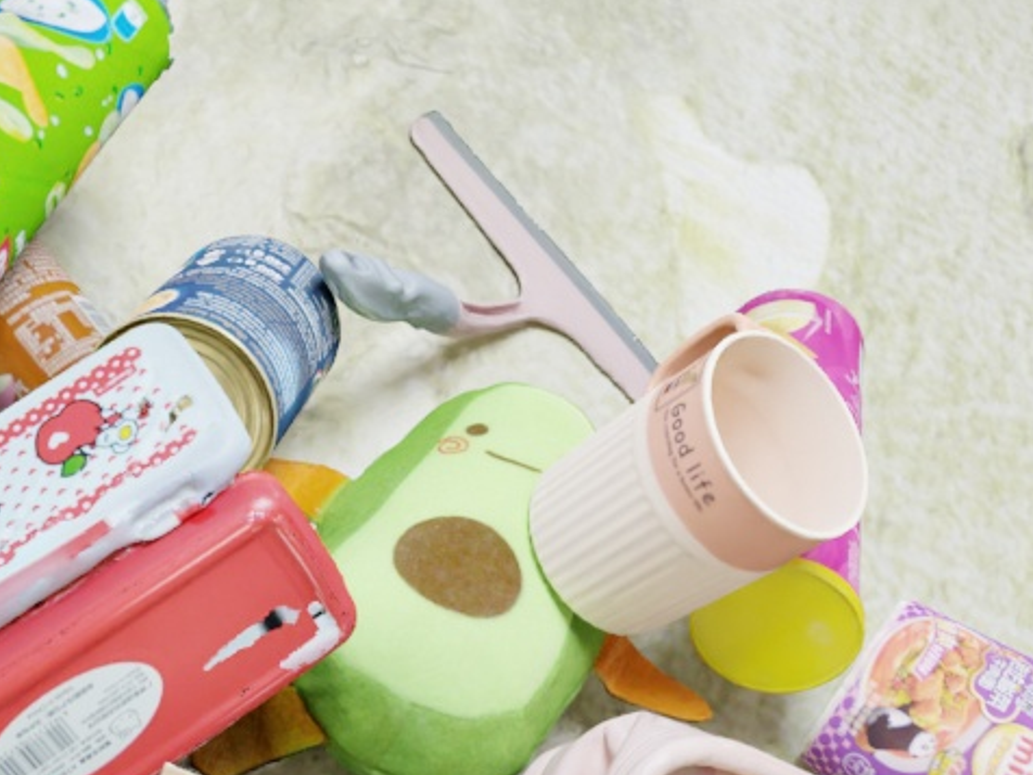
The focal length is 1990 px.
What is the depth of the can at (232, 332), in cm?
77.5
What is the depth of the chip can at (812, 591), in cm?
88.5
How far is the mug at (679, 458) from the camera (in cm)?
76.5
